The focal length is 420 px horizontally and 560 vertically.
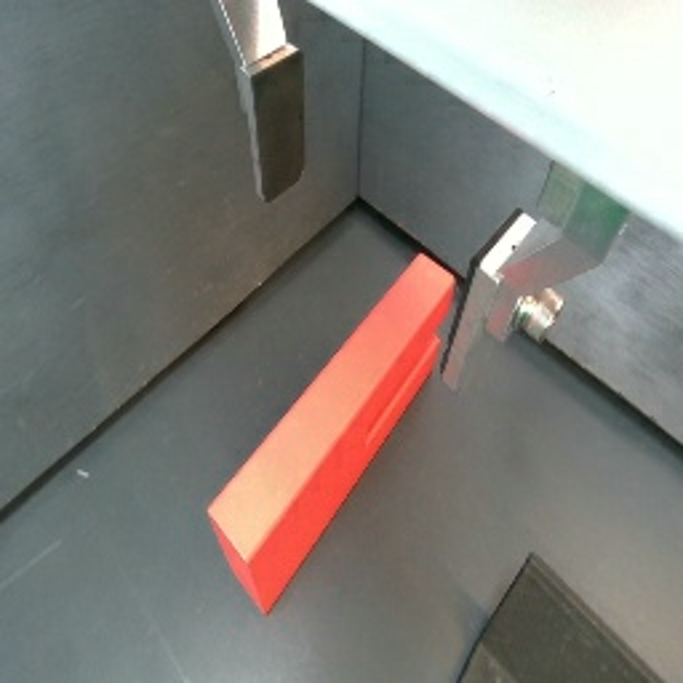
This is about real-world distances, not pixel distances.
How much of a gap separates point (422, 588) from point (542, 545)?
0.226 ft

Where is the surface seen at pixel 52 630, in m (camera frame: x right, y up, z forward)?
(-0.134, -0.102, 0.197)

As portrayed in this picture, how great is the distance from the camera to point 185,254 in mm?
265

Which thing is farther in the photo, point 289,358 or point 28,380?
point 289,358

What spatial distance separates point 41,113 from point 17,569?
17.9 cm

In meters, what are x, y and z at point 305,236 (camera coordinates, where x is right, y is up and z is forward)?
(-0.021, 0.061, 0.316)

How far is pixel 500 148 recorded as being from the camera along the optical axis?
0.960 feet

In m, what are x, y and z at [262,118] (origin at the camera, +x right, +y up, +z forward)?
(-0.026, 0.061, 0.151)

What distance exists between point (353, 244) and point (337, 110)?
8.1 centimetres

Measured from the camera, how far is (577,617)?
6.80 inches

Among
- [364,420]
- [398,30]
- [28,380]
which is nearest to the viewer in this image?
[398,30]

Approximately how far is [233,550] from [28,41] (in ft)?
0.737

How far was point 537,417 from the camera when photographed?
25.9 centimetres

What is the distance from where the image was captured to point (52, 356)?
0.743ft

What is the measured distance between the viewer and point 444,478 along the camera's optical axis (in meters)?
0.239

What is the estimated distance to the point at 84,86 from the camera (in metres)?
0.233

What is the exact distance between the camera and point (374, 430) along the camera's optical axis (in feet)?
0.742

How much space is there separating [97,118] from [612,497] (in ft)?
1.102

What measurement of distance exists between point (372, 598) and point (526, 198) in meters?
0.218

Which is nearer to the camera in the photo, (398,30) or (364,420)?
(398,30)

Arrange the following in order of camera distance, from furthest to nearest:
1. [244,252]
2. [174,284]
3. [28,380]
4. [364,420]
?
[244,252]
[174,284]
[28,380]
[364,420]

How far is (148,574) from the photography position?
0.689ft
